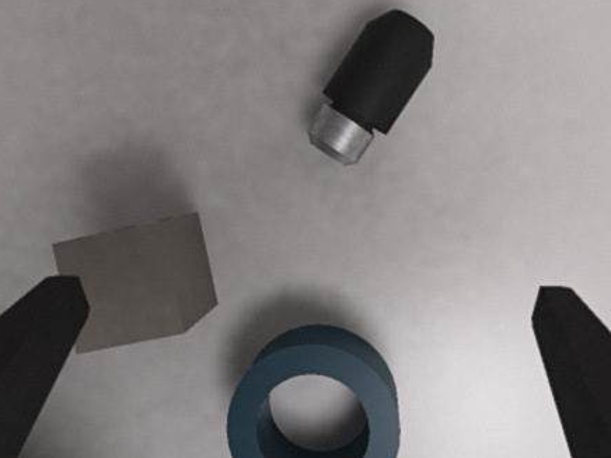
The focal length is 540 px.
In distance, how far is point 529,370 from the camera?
0.539ft

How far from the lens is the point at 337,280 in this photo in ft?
0.554

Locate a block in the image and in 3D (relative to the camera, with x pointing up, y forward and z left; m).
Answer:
(140, 280), at (-0.013, 0.145, 0.043)

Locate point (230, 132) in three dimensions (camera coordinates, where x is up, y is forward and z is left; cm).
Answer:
(3.0, 16.8, 2.3)

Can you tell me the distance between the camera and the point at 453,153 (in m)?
0.160

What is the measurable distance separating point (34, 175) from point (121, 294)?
61mm

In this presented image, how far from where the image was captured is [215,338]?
0.176 metres

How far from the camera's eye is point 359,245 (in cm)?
16.7

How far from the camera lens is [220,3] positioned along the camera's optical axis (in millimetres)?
164

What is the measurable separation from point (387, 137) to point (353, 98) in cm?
2.6

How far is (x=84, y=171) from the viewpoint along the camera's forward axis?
176 millimetres

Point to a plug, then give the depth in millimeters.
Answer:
(372, 84), 139 millimeters

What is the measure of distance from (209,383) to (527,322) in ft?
0.333

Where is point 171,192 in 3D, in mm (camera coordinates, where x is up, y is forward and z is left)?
(12, 173, 42)

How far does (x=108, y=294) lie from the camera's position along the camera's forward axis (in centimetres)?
14.7
